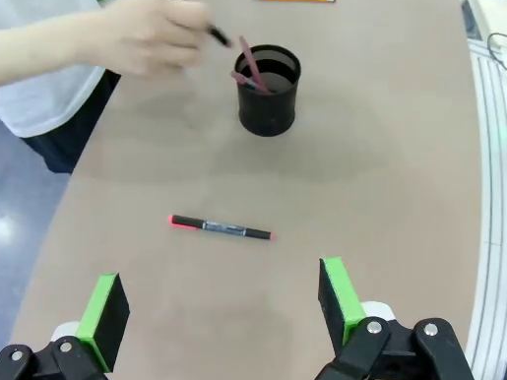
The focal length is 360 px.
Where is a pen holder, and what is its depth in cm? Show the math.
Pixel: (267, 113)
Edge pixels: (261, 136), (273, 45)
Size in the image = sqrt((273 - 261)**2 + (136 - 45)**2) = 92 px
True size ~ 12.6 cm
Distance from the camera = focal length * true size / size in the image = 360 * 12.6 / 92 = 49.3 cm
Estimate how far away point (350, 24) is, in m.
0.576
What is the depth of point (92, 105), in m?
0.771
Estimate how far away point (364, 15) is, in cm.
58.3
